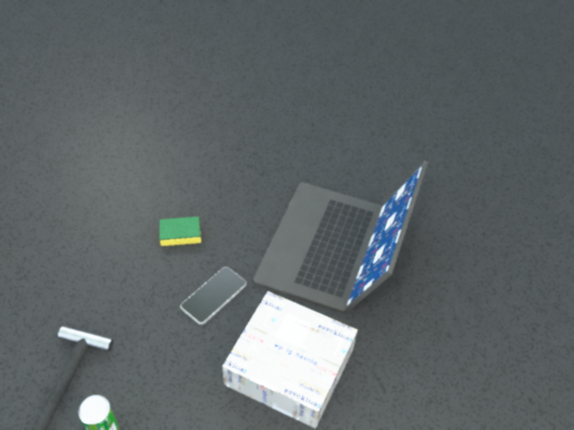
Depth reading at the phone at (x=213, y=296)?
=> around 4.8 ft
How far away does the surface at (x=330, y=420) sit from the point where this was shot?
=> around 4.3 ft
how far is the surface at (x=257, y=343) from the surface at (x=177, y=210) in real life
=> around 1.5 ft
Judging from the image, how far is the box at (x=290, y=358) from the sponge at (x=179, y=231)?
=> around 1.4 ft
Tell me the distance from the viewpoint to the sponge at (x=179, y=231).
=> around 5.1 ft
